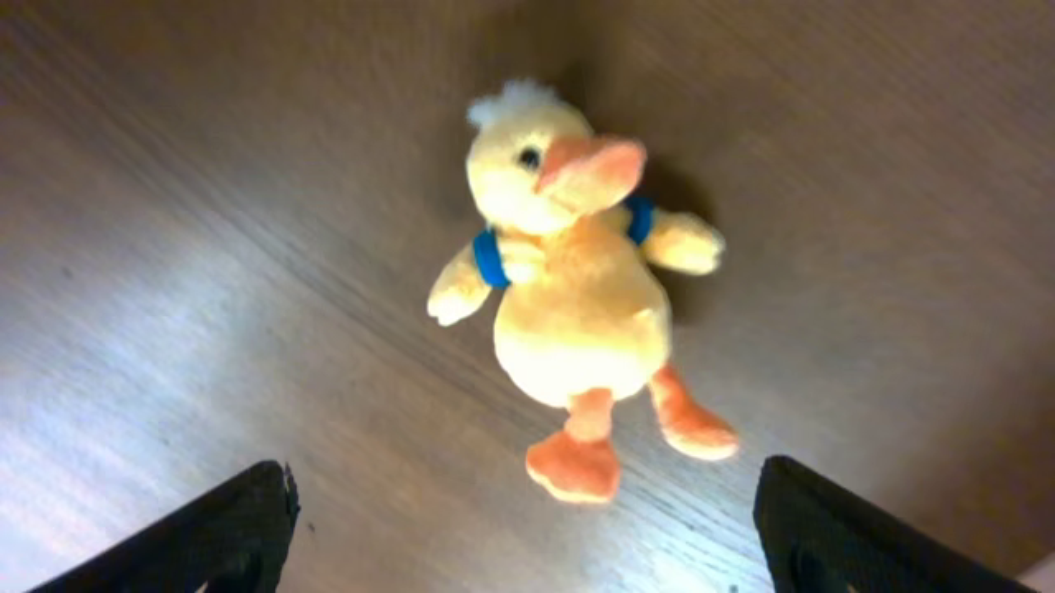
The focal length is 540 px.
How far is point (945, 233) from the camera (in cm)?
20.4
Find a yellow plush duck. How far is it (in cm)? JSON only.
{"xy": [566, 246], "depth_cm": 18.0}
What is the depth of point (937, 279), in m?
0.209
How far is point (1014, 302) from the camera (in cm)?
20.7
